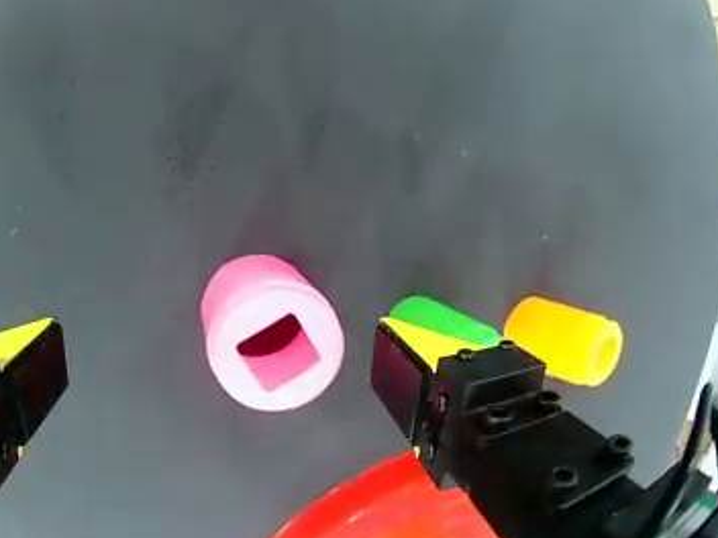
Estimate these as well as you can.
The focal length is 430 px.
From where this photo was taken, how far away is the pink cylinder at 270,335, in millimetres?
107 millimetres.
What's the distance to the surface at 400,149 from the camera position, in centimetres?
16.2 centimetres.
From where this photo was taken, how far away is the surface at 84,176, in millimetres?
126 millimetres.
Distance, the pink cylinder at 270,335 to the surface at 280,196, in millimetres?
60 millimetres.
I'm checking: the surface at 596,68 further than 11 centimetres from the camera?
Yes.
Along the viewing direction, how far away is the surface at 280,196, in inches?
5.9 inches.
